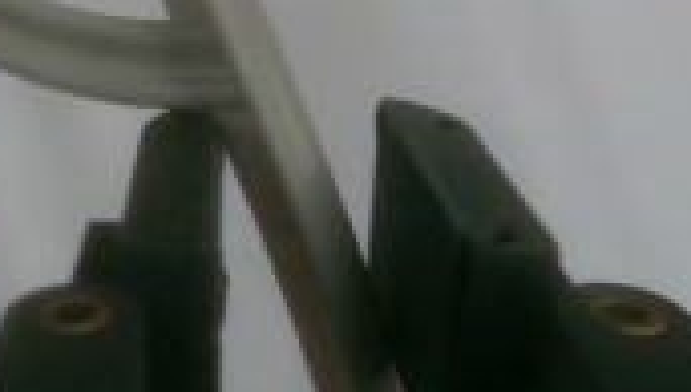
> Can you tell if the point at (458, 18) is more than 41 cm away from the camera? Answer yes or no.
No
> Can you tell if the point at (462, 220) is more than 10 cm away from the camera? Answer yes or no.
No
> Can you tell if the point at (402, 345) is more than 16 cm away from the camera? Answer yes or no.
No
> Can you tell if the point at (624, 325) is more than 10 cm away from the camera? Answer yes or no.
No
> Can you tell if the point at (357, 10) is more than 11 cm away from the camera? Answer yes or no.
Yes
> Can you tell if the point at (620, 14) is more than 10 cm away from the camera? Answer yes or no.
Yes
